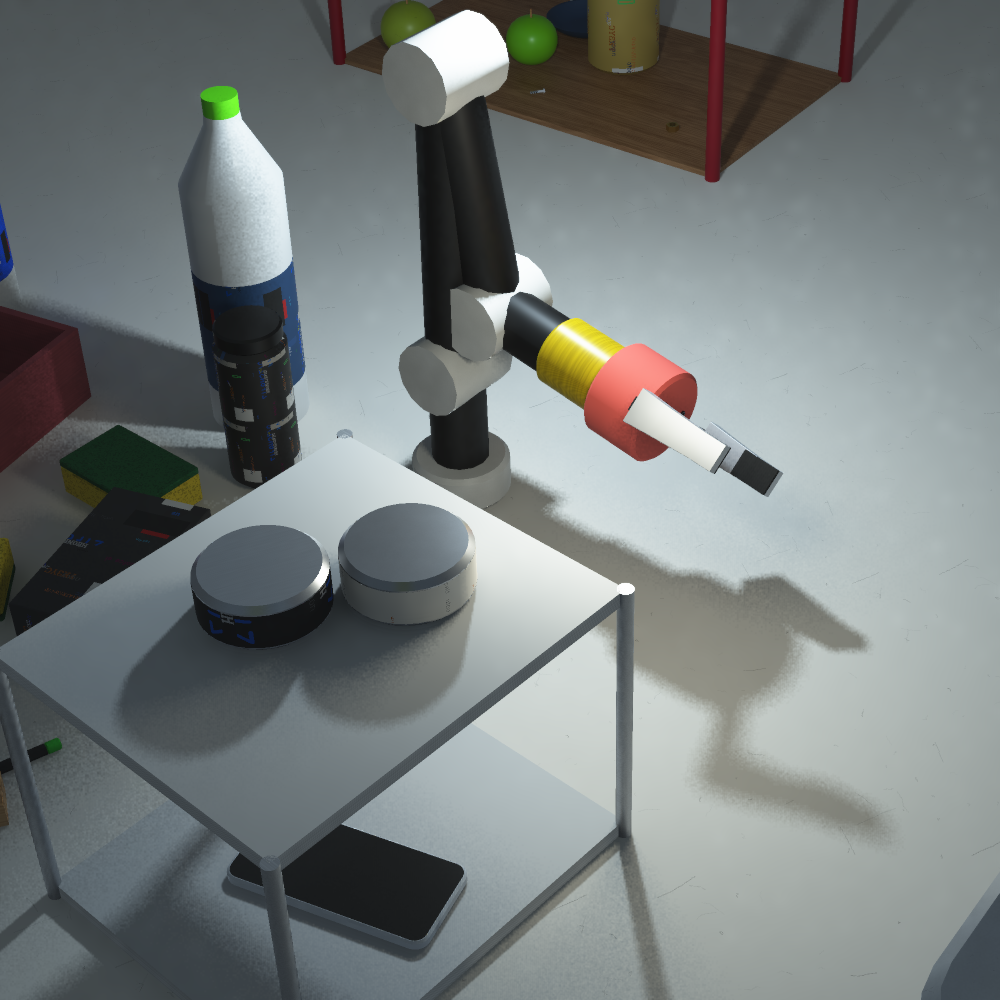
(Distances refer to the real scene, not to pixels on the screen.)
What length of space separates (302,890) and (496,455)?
475mm

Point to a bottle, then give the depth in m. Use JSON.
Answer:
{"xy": [238, 233], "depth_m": 1.575}

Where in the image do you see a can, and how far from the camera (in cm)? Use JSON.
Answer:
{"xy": [407, 564], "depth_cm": 115.0}

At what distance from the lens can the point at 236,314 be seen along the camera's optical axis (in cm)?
157.4

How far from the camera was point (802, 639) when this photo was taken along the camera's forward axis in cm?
146.4

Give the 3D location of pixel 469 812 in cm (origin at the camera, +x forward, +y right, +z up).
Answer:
(131.9, -2.1, -21.7)

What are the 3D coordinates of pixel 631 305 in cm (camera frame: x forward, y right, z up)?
(185.1, 12.8, 18.9)

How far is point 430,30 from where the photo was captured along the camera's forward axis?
1.369 metres

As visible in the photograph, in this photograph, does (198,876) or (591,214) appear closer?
(198,876)

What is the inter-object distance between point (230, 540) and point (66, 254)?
2.903ft

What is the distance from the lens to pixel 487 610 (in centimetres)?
116.7

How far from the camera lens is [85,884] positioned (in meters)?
1.279

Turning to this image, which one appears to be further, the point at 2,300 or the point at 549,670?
the point at 2,300

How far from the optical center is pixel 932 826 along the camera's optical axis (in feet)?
4.297

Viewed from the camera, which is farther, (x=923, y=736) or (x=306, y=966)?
(x=923, y=736)

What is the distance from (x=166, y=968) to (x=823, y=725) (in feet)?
1.642

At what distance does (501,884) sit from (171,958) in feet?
0.723

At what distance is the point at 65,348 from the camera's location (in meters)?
1.704

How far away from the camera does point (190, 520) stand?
151.1 centimetres
